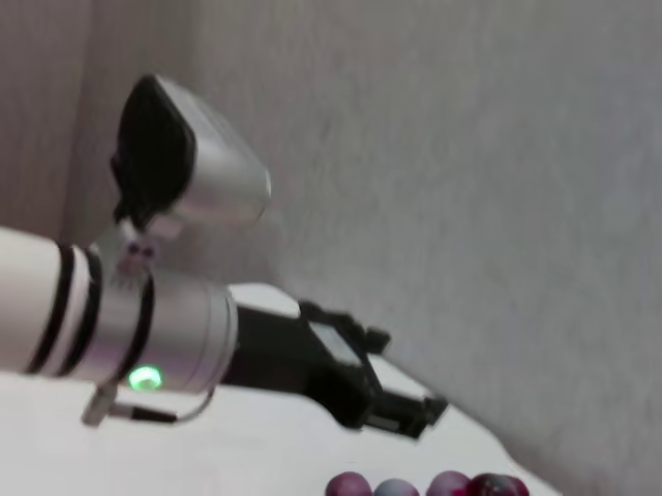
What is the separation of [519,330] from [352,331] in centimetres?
31.9

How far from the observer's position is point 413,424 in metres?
0.35

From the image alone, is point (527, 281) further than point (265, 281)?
No

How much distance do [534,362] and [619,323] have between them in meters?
0.10

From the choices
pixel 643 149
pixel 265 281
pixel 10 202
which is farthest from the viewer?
pixel 10 202

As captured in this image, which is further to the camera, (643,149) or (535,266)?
(535,266)

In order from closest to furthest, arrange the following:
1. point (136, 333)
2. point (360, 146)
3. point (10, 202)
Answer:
point (136, 333)
point (360, 146)
point (10, 202)

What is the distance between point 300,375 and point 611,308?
1.227 ft

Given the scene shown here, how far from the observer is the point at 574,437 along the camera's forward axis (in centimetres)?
60.9

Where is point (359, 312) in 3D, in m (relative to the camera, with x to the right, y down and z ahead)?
(0.028, 0.081, 0.805)

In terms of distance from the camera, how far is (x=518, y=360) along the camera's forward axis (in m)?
0.65

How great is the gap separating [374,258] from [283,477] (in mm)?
331

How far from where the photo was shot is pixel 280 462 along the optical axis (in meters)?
0.54

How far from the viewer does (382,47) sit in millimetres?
763

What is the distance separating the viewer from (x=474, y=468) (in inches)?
23.28

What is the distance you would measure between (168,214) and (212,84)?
0.87 meters

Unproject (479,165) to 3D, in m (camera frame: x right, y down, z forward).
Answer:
(0.151, -0.090, 0.672)

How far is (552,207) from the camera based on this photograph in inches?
24.22

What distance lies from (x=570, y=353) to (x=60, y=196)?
117.4 centimetres

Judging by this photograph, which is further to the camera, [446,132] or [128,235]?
[446,132]

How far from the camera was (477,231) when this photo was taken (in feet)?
2.23

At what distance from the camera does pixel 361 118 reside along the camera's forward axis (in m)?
0.79

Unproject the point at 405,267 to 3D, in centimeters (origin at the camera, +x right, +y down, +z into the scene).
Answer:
(8.1, 2.1, 74.8)
